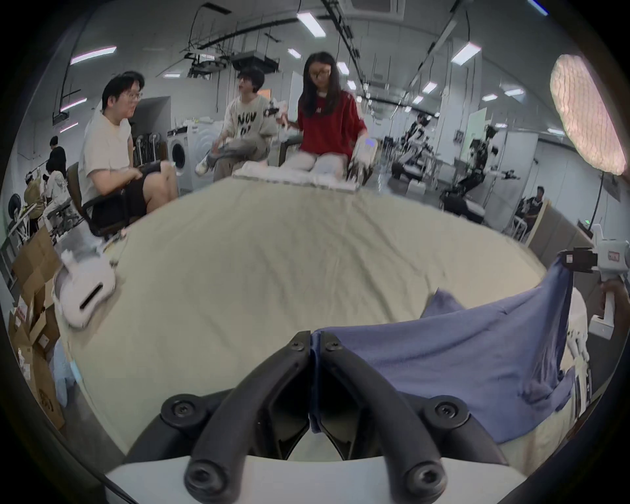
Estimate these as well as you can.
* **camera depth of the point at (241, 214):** 0.530 m
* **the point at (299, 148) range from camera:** 1.220 m
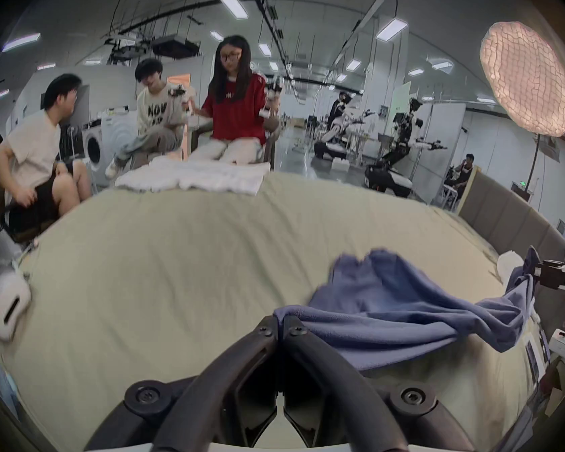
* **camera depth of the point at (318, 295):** 0.310 m
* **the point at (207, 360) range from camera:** 0.194 m
